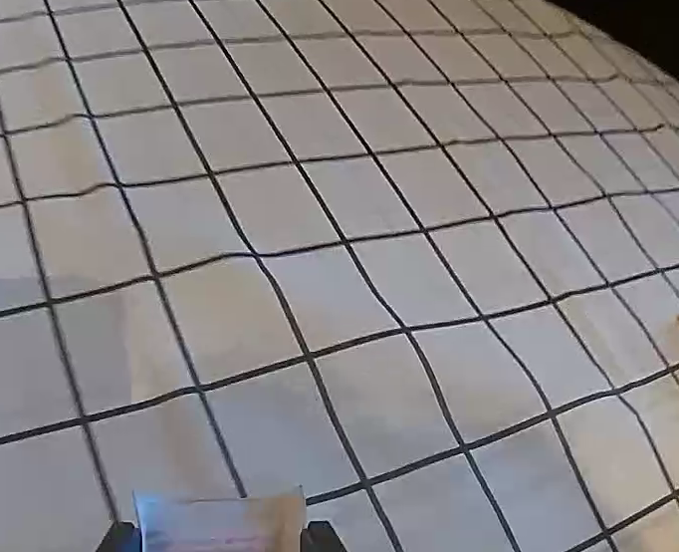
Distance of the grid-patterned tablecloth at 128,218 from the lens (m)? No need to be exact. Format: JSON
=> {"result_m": 0.27}
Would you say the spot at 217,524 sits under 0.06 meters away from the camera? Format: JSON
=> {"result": false}
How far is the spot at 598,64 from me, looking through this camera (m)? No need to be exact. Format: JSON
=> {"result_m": 0.47}
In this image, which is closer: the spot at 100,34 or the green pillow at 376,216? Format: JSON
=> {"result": null}
